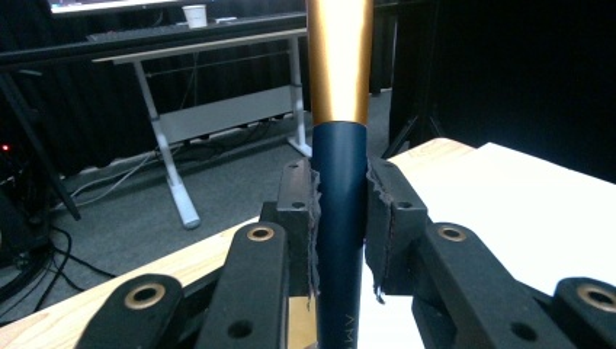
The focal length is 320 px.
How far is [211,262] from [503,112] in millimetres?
1175

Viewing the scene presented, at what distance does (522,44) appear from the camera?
39.25 inches

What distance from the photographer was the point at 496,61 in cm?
110.0

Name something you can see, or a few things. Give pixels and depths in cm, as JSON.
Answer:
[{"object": "makeup brush", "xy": [337, 240], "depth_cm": 9.3}]

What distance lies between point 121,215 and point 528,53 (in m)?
1.762

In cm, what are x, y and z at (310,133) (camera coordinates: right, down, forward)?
(1.4, -28.4, 214.3)

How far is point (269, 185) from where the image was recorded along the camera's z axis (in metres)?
1.634

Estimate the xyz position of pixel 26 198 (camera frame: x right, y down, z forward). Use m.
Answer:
(-1.152, 0.096, 1.281)

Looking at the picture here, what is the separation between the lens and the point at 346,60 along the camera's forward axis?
8.7 cm

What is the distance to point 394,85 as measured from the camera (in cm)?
144.7

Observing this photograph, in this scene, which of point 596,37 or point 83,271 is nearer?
point 596,37

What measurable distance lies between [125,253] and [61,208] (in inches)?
23.20

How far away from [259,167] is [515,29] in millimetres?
1300

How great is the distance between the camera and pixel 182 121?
5.060ft

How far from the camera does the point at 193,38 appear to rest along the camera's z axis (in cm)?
90.6

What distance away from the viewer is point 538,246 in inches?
13.81

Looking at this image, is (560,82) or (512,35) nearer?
(560,82)

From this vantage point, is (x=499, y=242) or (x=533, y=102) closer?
(x=499, y=242)
